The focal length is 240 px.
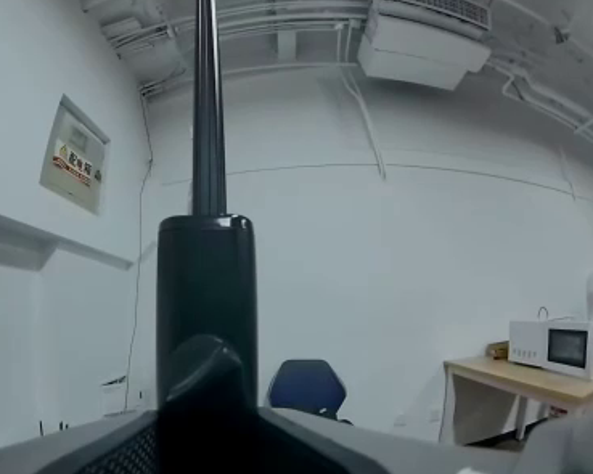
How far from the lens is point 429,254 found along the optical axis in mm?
1815

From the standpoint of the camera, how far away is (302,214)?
178.5 centimetres

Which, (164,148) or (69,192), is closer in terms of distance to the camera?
(69,192)

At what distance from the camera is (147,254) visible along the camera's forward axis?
1554 millimetres

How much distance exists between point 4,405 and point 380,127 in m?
2.941

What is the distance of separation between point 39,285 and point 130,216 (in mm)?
858

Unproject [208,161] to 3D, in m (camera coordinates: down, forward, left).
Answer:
(-0.037, 0.111, 0.040)

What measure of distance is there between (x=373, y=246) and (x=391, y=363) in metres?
0.803

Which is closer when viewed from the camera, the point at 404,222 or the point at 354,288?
the point at 354,288

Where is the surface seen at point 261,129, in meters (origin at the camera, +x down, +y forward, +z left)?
(-0.877, 1.971, 0.246)

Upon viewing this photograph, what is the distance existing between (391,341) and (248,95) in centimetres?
222.9

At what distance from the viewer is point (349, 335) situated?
62.01 inches

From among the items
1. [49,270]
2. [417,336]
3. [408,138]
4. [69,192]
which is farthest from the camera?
[408,138]

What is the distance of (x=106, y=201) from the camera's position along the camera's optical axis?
1199mm

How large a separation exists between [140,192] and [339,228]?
152.4 centimetres

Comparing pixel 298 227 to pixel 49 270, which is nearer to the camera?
pixel 49 270

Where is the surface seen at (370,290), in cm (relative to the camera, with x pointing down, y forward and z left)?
(34.1, 168.3, -51.0)

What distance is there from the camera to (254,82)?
2.119 m

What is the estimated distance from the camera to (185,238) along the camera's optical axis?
89 mm

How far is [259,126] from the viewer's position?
1.980m

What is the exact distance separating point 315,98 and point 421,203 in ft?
3.896

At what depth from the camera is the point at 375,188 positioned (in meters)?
1.910

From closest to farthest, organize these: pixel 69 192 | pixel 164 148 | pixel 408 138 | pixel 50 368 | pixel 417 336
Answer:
pixel 50 368
pixel 69 192
pixel 417 336
pixel 164 148
pixel 408 138
